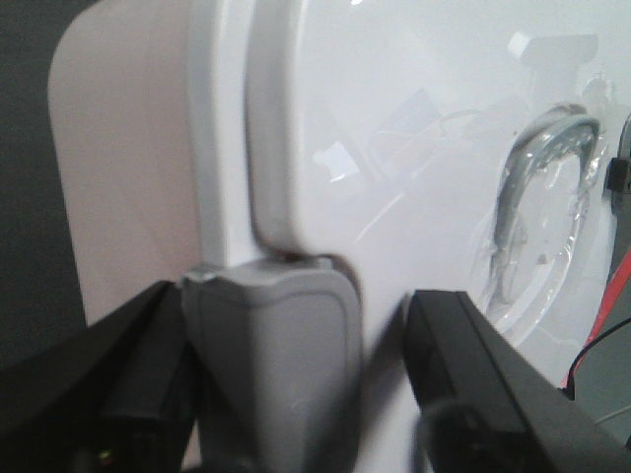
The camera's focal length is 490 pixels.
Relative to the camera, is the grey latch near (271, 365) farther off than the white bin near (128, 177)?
nope
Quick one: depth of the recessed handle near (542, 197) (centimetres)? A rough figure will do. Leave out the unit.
19
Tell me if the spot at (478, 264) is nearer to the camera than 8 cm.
nope
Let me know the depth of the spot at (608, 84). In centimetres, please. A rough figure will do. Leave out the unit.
20
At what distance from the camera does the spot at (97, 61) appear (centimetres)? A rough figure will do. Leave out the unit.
11
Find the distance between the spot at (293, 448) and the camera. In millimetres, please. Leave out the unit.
94
